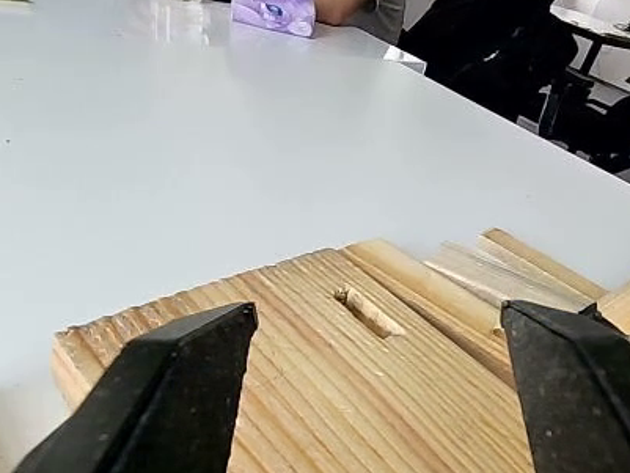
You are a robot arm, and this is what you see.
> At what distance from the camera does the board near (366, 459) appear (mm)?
153 millimetres
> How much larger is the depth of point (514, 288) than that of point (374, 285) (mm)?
38 millimetres
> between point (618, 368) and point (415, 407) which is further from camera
point (415, 407)
